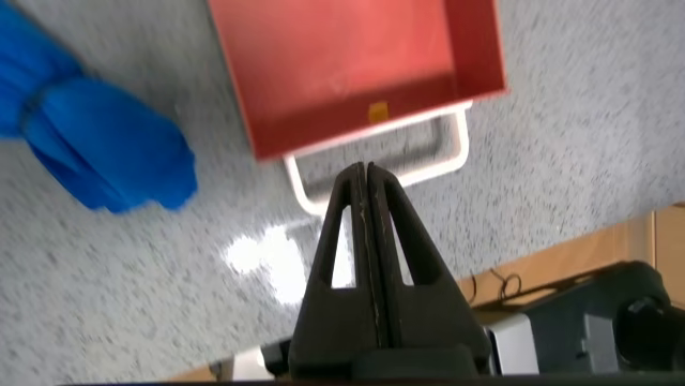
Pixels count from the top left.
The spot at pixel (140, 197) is 4.6 centimeters above the work surface.
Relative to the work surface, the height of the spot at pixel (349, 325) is 21.7 centimeters.
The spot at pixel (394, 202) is 18.2 centimeters above the work surface.
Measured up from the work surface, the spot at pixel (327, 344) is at 22.0 centimeters.
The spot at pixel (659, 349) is 3.7 centimeters above the work surface.
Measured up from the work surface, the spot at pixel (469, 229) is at 0.0 centimeters.
